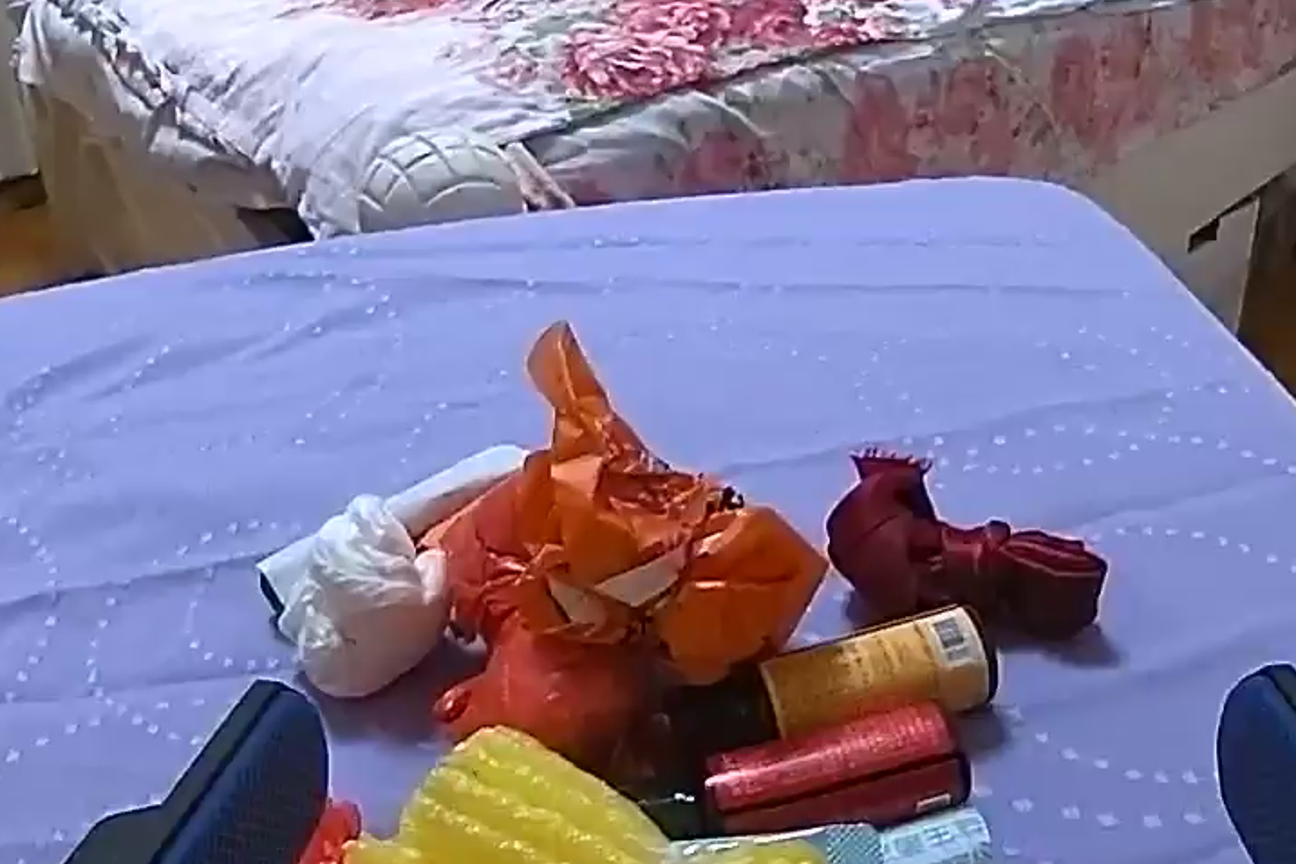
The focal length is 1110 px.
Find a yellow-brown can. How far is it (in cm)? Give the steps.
Location: (877, 669)
Edges: (772, 707), (989, 652)
Span in pixels = √((989 − 772)² + (707 − 652)²) = 224 px
Physical span ≈ 4.8 cm
Depth = focal length × physical span / span in pixels = 1110 × 4.8 / 224 = 23.8 cm
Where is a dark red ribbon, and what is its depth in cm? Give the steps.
Location: (962, 561)
Edges: (834, 508), (1081, 632)
Span in pixels = √((1081 − 834)² + (632 − 508)²) = 276 px
Physical span ≈ 6.8 cm
Depth = focal length × physical span / span in pixels = 1110 × 6.8 / 276 = 27.3 cm
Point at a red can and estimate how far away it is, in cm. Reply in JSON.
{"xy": [837, 760], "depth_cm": 20.9}
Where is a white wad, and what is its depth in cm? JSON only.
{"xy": [375, 601], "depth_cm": 23.5}
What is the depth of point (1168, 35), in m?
1.105
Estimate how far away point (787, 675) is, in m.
0.229
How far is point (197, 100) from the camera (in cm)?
77.1
